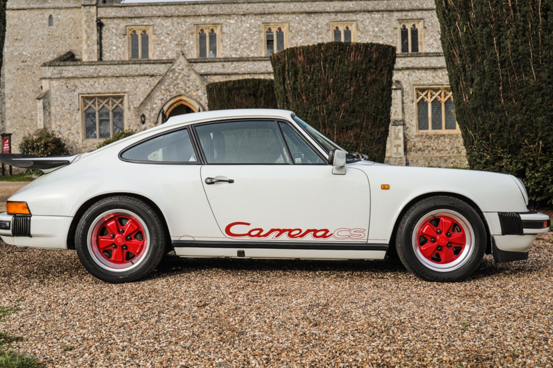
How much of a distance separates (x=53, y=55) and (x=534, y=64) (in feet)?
90.2

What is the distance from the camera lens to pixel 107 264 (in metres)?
4.01

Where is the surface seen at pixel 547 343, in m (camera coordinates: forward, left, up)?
(2.66, -1.43, -0.84)

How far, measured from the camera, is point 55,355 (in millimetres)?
2564

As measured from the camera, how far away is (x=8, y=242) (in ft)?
13.4

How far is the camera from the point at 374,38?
91.1 feet

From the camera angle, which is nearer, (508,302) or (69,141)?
(508,302)

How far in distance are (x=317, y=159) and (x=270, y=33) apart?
25415mm

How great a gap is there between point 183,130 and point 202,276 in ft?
4.14

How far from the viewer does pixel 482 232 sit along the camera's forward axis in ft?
12.9

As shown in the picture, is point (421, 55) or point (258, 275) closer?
point (258, 275)

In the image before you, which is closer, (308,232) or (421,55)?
(308,232)

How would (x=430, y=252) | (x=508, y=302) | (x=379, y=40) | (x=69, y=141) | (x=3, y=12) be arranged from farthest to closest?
(x=379, y=40)
(x=69, y=141)
(x=3, y=12)
(x=430, y=252)
(x=508, y=302)

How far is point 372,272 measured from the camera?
4387 mm

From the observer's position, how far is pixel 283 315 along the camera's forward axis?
3131 millimetres

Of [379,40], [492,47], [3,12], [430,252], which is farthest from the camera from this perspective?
[379,40]

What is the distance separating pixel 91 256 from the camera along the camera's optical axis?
3967 mm

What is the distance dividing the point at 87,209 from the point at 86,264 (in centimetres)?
45

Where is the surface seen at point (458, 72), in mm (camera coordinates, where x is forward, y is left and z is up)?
(7871, -2846, 1755)

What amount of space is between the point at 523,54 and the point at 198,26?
23427 millimetres

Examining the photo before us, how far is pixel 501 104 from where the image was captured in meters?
7.27

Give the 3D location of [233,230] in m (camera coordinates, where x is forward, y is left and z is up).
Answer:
(4.03, 0.35, -0.38)

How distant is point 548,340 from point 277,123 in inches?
98.8
